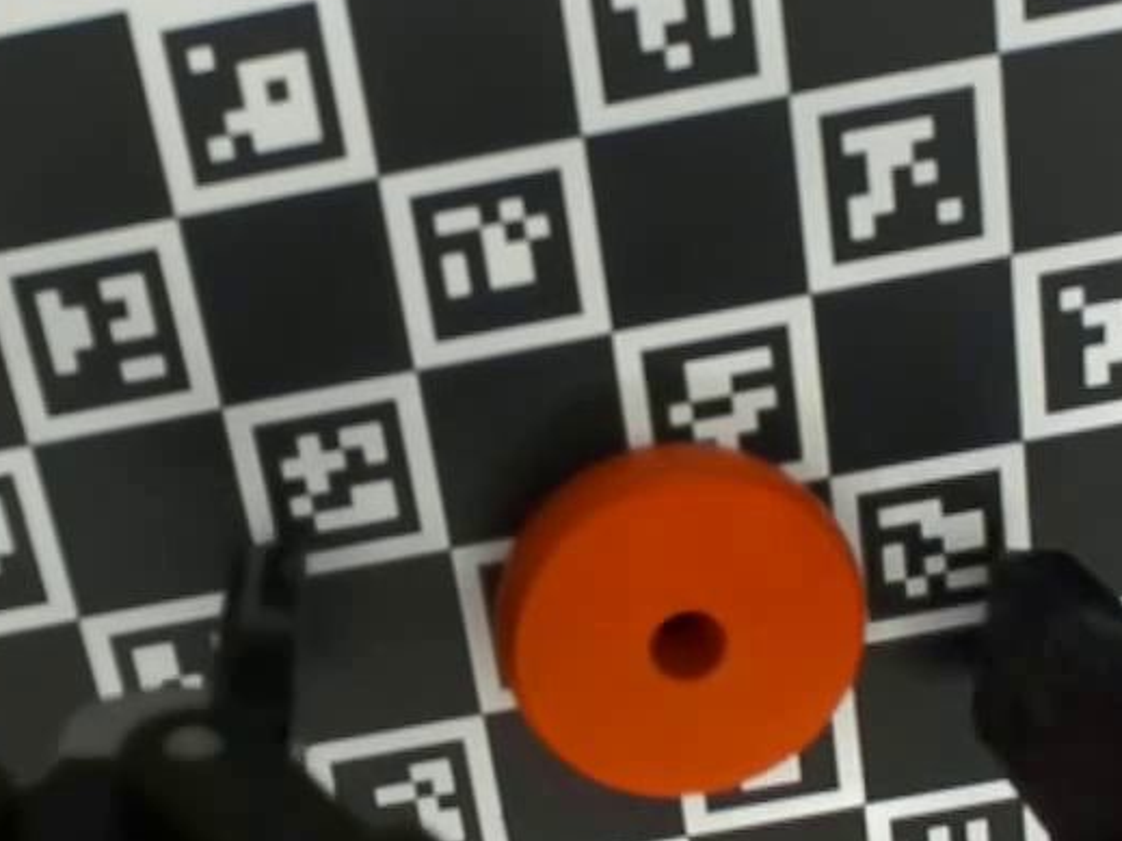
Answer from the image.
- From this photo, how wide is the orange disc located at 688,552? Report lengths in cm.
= 3.6
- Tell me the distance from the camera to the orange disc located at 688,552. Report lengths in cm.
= 15.6
